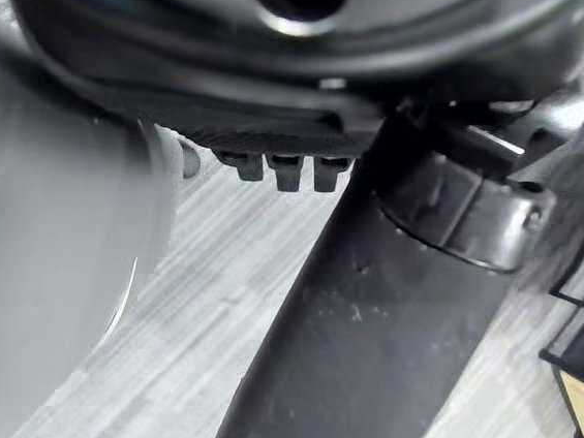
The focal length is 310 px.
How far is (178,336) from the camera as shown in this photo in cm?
69.0

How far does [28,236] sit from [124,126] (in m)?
0.051

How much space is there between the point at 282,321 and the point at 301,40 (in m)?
0.049

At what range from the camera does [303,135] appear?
2.58 inches

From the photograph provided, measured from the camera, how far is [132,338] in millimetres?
655

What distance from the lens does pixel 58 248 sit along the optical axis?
11.7 cm

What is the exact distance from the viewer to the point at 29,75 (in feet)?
0.307

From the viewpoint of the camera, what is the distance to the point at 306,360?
57 millimetres

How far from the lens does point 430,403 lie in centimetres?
5.6

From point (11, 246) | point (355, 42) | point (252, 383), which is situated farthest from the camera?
point (11, 246)

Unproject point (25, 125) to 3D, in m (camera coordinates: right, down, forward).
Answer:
(-0.076, -0.026, 0.096)

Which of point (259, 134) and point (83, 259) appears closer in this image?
point (259, 134)

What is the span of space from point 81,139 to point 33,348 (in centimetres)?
8.1

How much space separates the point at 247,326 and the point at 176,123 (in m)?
0.743

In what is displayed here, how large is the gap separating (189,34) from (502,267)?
0.061 metres

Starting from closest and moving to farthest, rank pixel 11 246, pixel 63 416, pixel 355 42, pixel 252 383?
pixel 355 42, pixel 252 383, pixel 11 246, pixel 63 416

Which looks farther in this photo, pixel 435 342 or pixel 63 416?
pixel 63 416

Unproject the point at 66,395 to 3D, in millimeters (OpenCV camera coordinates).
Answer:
(-456, 359, 638)

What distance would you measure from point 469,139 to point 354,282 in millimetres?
31

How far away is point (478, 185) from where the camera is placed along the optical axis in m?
0.050

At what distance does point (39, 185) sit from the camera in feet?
0.339

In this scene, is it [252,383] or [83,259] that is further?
[83,259]

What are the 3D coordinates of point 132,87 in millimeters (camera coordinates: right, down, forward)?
(-26, -21, 55)
